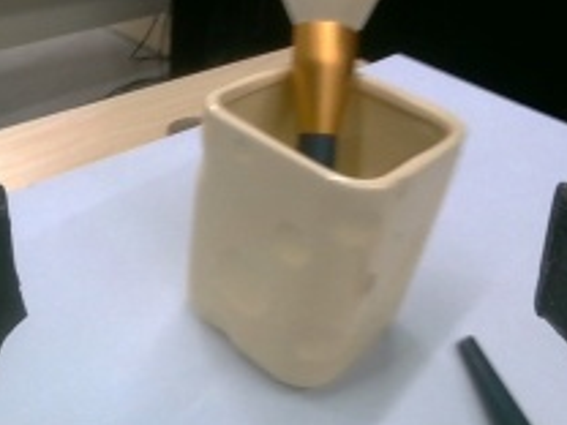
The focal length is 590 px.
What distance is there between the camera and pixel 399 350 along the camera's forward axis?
285 millimetres

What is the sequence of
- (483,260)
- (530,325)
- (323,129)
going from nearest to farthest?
(323,129), (530,325), (483,260)

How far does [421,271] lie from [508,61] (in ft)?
2.096

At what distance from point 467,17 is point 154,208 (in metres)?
0.699

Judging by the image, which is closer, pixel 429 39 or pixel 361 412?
pixel 361 412

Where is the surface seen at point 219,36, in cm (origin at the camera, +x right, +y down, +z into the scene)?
(-14.3, -38.8, 127.6)

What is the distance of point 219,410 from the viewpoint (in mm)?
240

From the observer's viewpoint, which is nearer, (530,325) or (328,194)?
(328,194)

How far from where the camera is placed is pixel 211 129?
0.696ft

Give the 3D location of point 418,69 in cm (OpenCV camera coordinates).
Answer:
(12.6, -13.6, 56.9)

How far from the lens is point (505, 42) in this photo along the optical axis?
0.857 metres

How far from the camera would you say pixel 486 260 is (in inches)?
13.81

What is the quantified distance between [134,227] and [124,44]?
1851mm

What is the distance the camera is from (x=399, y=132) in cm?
25.5

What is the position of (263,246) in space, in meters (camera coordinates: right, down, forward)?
(-0.008, 0.012, 0.217)

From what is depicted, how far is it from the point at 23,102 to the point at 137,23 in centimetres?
53.5

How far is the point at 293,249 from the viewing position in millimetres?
210

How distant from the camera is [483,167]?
0.437 m

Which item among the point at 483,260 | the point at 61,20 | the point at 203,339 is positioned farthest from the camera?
the point at 61,20

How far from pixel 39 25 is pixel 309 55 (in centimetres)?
144.4

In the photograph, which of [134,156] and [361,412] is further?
[134,156]

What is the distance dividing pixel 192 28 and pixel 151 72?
0.689m

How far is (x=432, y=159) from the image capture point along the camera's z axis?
8.27 inches
